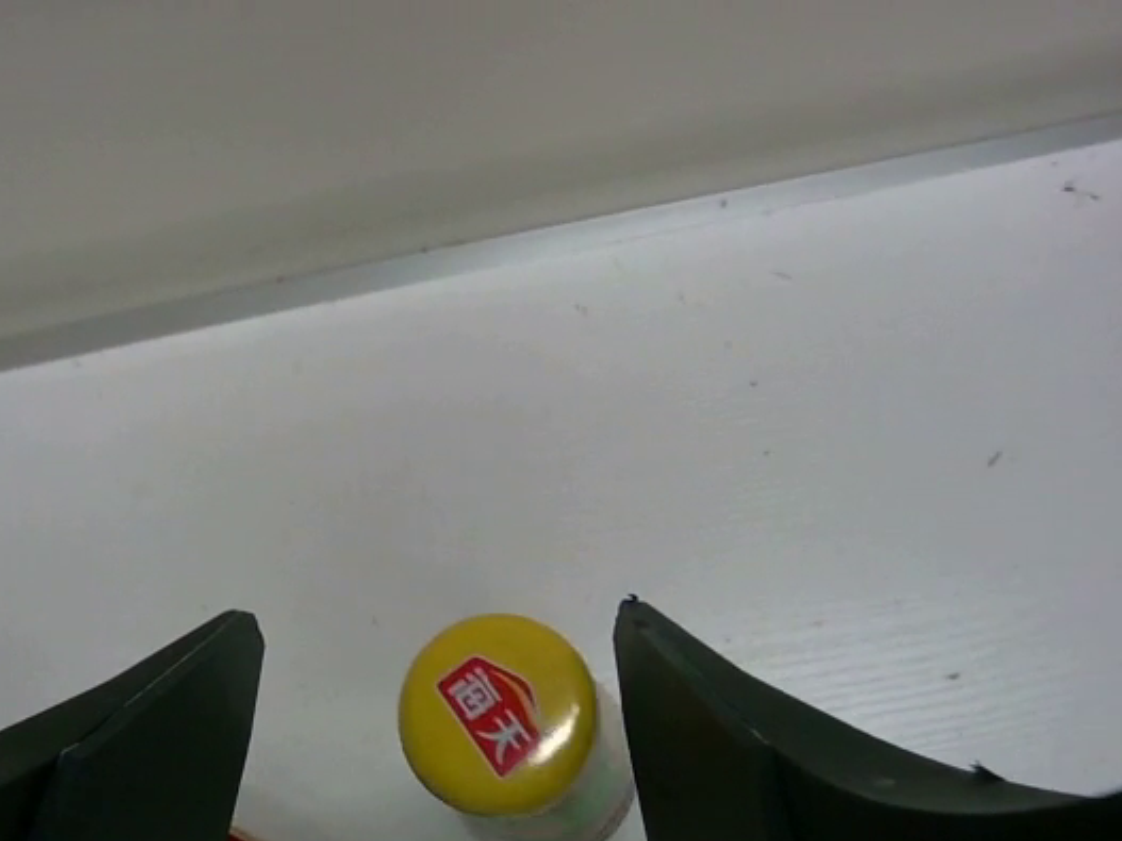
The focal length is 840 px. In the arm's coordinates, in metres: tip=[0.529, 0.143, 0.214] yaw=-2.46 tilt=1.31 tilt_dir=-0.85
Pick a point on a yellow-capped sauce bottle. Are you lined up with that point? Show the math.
Yellow-capped sauce bottle: at (501, 714)
Going straight down, the gripper lands at: (435, 627)
Error right in the image ≈ 0.012 m
Error up in the image ≈ -0.017 m
Image right, in the arm's axes = (cos(yaw), sin(yaw)) = (cos(-2.46), sin(-2.46)) = (-0.777, -0.630)
Image up, in the arm's axes = (-sin(yaw), cos(yaw)) = (0.630, -0.777)
Move = error right × image right + error up × image up = 0.012 × (-0.777, -0.630) + (-0.017) × (0.630, -0.777) = (-0.020, 0.006) m
Target = tip + move = (0.529, 0.143) + (-0.020, 0.006) = (0.509, 0.149) m
Length of the move = √((-0.020)² + 0.006²) = 0.021 m
Lined up (within 0.02 m)? 0.021 ≥ 0.02, so no
